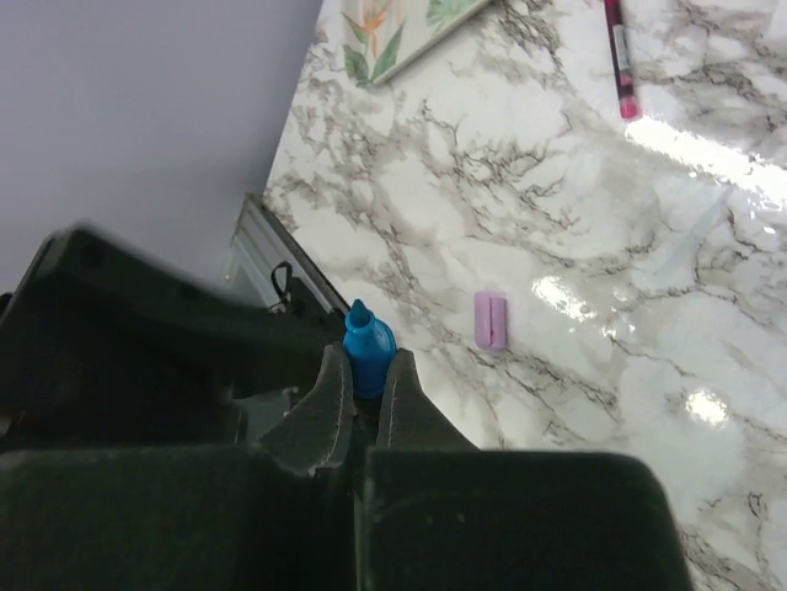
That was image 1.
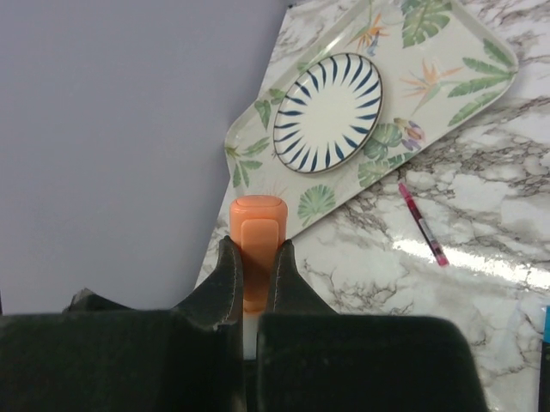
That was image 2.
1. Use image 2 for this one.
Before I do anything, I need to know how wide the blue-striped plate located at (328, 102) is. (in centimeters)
Approximately 20.2 cm
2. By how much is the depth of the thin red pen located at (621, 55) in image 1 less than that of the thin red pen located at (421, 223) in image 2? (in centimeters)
9.8 cm
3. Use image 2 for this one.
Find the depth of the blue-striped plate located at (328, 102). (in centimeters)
Approximately 54.0 cm
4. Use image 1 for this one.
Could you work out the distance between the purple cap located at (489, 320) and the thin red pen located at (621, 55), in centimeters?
Approximately 19.6 cm
